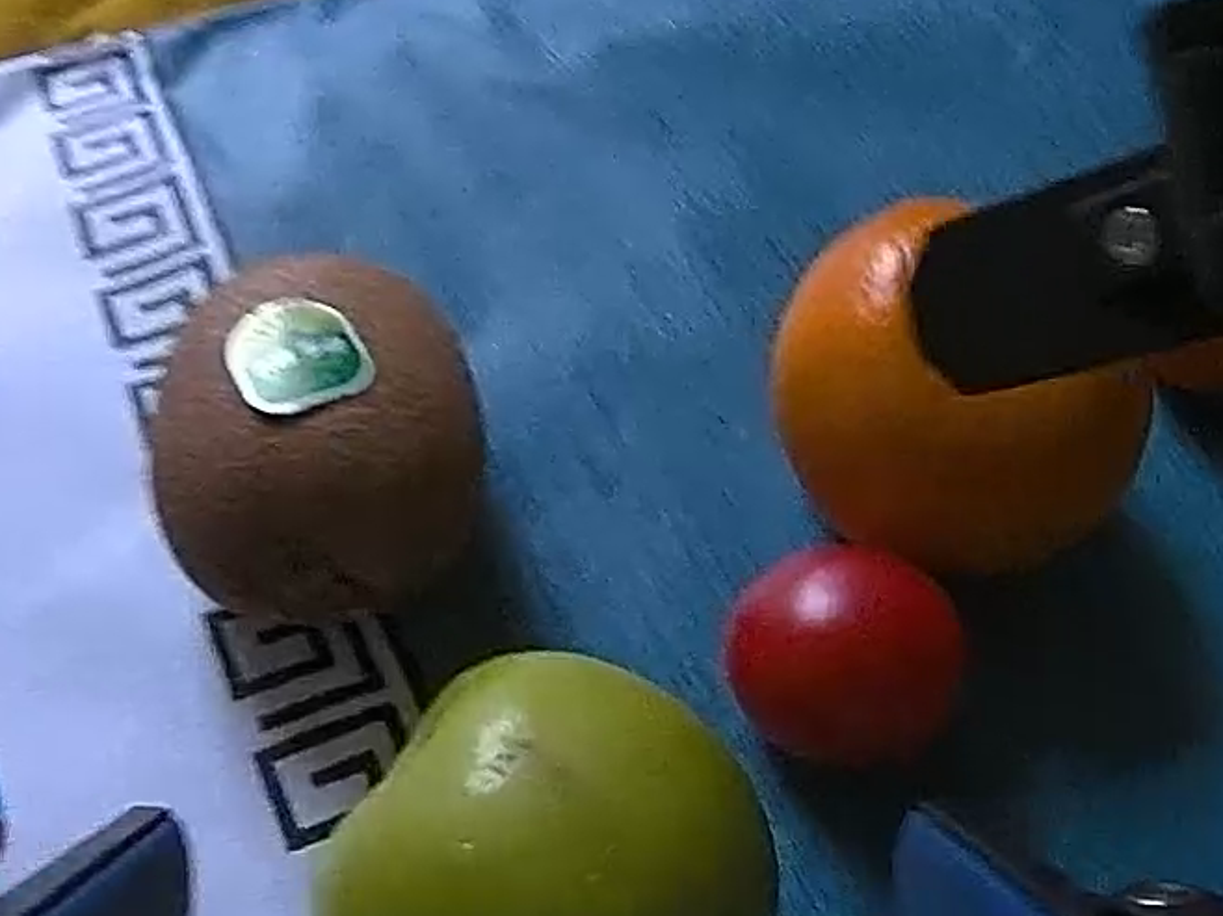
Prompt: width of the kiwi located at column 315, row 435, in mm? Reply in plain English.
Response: From the image, the width of the kiwi located at column 315, row 435 is estimated at 48 mm.

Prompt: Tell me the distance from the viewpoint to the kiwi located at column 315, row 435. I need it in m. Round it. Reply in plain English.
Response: From the lens, the kiwi located at column 315, row 435 is about 0.19 m away.

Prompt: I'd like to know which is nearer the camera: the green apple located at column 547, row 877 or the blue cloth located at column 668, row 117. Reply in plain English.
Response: Weighing the green apple located at column 547, row 877 against the blue cloth located at column 668, row 117 for camera distance, the nearer is the green apple.

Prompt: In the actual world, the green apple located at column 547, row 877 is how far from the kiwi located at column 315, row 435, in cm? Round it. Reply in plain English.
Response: The green apple located at column 547, row 877 and the kiwi located at column 315, row 435 sit about 9 cm from each other.

